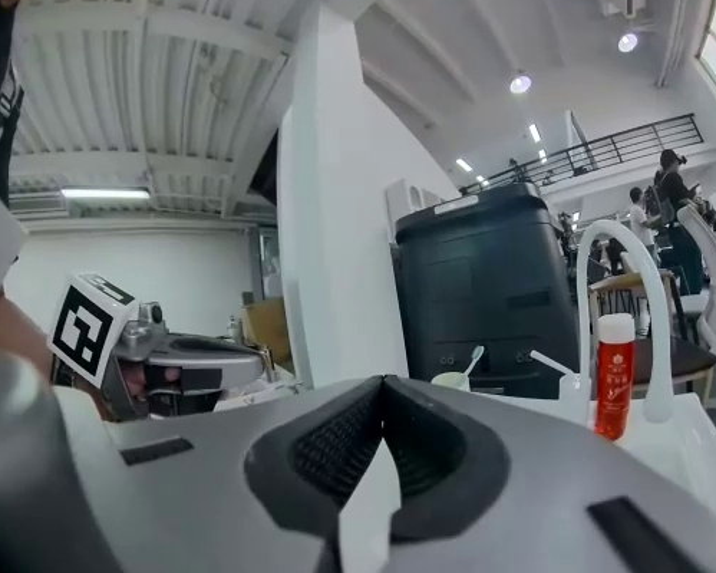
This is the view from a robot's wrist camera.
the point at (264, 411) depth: 6.9 centimetres
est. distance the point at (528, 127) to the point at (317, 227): 608.9 centimetres
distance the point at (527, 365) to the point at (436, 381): 28.5 centimetres
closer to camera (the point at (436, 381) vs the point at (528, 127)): the point at (436, 381)
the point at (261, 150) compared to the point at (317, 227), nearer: the point at (317, 227)
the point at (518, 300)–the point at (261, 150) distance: 244.7 centimetres
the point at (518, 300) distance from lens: 49.6 centimetres
